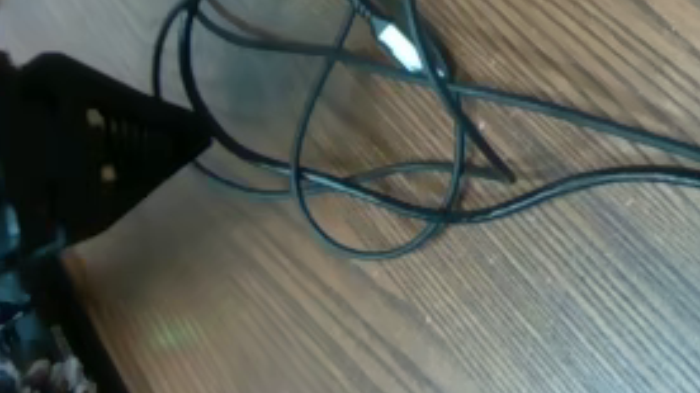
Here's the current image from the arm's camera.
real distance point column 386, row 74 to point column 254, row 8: 96 mm
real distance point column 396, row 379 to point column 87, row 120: 153 mm
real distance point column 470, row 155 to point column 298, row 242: 110 mm
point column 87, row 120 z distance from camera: 303 mm
